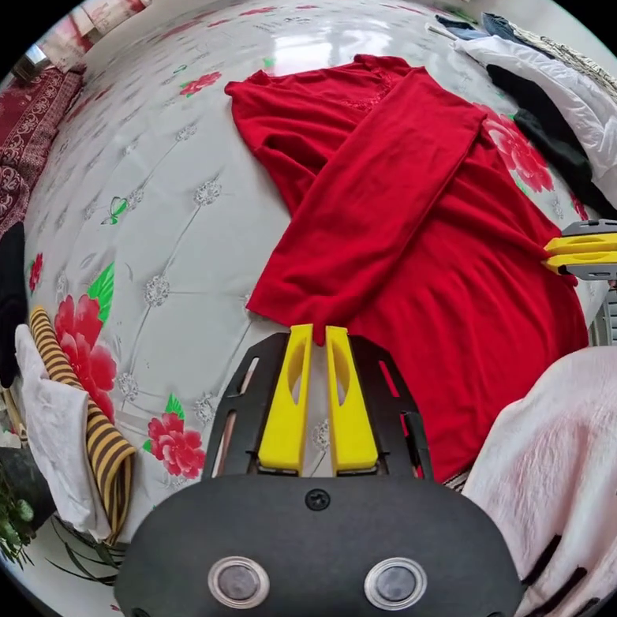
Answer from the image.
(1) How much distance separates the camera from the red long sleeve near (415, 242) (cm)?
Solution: From where the picture was taken, the red long sleeve near (415, 242) is about 17.4cm away.
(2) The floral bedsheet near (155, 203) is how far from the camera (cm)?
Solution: The z-distance from the camera to the floral bedsheet near (155, 203) is 19.4cm.
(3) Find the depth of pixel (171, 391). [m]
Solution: From where the picture was taken, pixel (171, 391) is about 0.173m away.
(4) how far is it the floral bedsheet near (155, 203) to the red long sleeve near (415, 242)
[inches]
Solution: In the real scene, the floral bedsheet near (155, 203) and the red long sleeve near (415, 242) are separated by 10.4in, point to point.
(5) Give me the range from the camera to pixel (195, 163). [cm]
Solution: Relative to the camera, pixel (195, 163) sits at a depth of 19.7cm.
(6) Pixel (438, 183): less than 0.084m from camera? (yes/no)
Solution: No.
